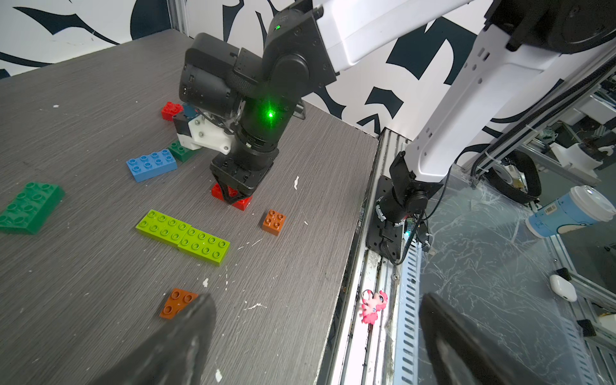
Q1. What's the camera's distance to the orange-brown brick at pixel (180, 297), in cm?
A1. It's roughly 27.6 cm from the lens.

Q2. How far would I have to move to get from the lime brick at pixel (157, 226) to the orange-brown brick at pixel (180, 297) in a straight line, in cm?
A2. Roughly 10.4 cm.

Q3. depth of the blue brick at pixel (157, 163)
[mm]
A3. Close to 369 mm.

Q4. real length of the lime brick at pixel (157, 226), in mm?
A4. I'd say 62 mm.

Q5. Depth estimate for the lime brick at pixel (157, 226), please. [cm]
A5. I'd say 31.3 cm.

